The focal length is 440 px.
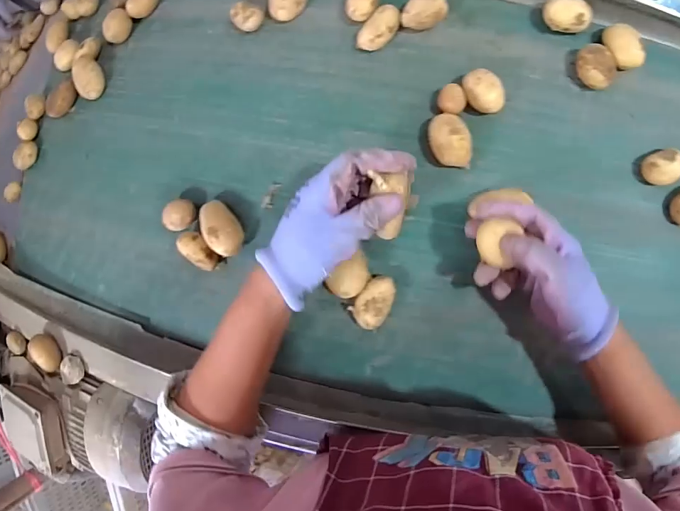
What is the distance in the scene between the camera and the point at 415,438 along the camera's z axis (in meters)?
0.329

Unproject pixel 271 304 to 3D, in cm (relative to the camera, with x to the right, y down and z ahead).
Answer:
(-5.5, 3.9, 34.3)

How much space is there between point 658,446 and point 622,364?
9.5cm

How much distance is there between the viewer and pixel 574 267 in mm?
331

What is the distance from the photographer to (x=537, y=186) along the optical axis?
433 mm

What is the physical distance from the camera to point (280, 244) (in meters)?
0.346

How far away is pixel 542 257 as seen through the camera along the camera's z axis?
1.081 feet

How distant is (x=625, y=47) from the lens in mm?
370

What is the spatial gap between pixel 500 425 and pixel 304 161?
1.169 feet

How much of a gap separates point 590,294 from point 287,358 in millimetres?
320

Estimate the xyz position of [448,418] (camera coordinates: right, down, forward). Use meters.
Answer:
(0.108, 0.179, 0.445)

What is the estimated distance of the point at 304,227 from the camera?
1.118 ft

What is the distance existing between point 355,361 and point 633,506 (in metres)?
0.312

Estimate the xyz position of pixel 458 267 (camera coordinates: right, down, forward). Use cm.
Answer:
(12.3, 1.3, 44.8)

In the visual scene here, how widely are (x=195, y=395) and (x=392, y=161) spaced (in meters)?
0.259

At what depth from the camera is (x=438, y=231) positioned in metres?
0.451

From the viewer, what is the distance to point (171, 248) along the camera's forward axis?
1.660 ft

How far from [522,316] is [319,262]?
227 millimetres
